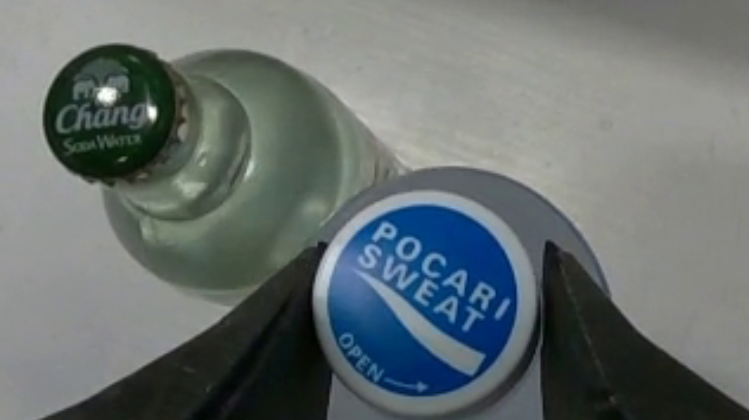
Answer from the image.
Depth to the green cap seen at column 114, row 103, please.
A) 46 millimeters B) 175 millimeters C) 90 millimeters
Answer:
B
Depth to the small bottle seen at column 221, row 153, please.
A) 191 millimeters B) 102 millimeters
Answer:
A
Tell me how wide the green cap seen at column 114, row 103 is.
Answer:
27 millimeters
